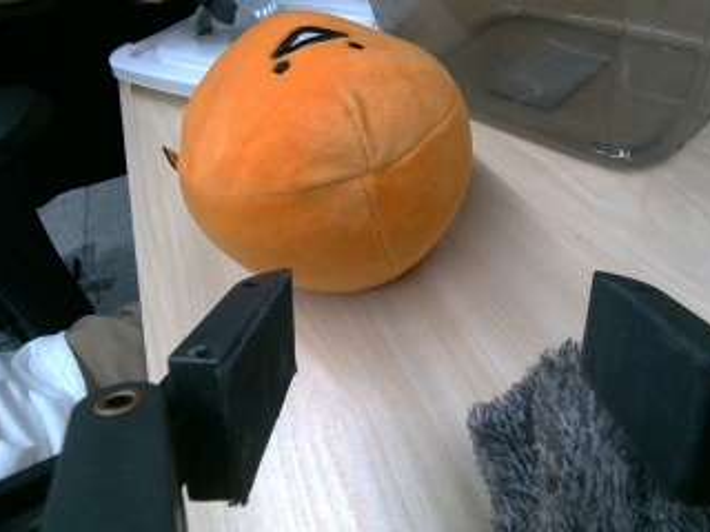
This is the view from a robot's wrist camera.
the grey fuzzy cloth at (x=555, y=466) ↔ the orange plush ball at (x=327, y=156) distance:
0.108 m
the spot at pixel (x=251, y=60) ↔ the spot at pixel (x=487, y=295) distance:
0.132 m
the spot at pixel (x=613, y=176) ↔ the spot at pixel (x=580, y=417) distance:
0.160 m
